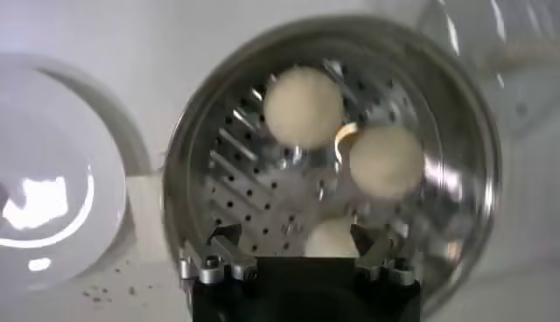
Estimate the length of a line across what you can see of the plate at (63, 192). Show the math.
Physical size ~ 28.8 cm
Edge pixels: (63, 85), (63, 280)
Size in pixels = 280 - 85 = 195 px
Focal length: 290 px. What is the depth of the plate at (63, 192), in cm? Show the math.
Distance = focal length * physical size / size in pixels = 290 * 28.8 / 195 = 42.8 cm
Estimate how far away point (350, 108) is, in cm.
30.1
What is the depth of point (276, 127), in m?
0.27
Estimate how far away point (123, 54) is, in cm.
39.8
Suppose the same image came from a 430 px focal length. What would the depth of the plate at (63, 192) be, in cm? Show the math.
Distance = focal length * physical size / size in pixels = 430 * 28.8 / 195 = 63.5 cm
